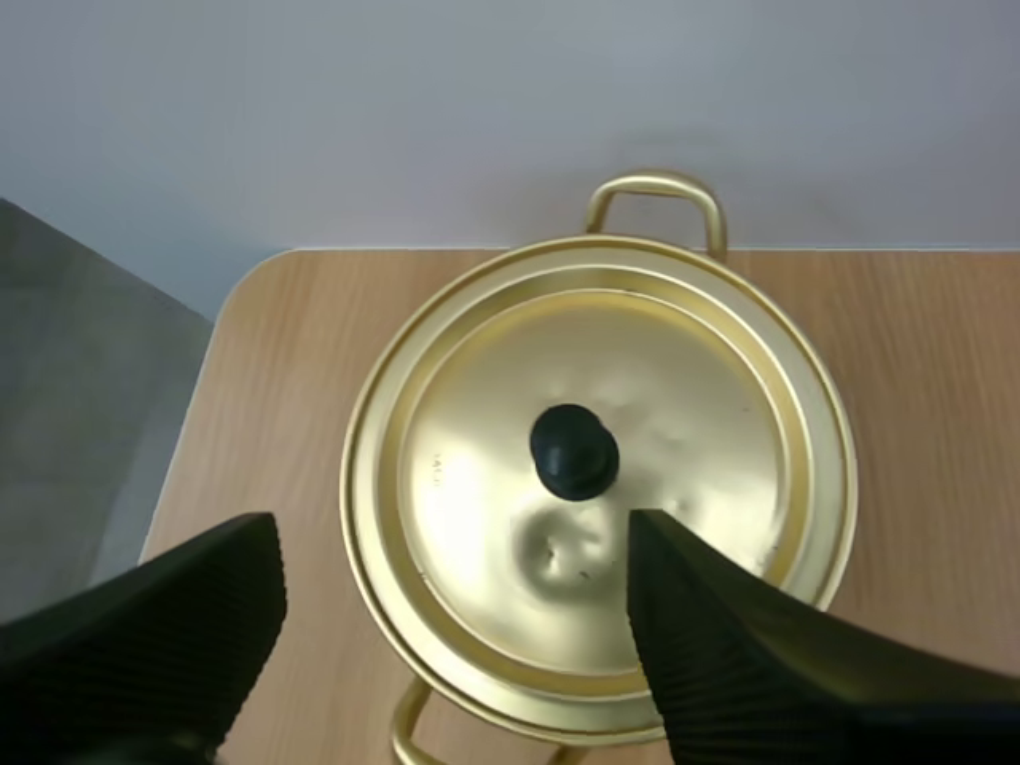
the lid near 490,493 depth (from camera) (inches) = 8.3
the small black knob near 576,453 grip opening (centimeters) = 2.5
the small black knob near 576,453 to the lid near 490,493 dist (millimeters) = 43
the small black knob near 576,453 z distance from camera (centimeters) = 18.1
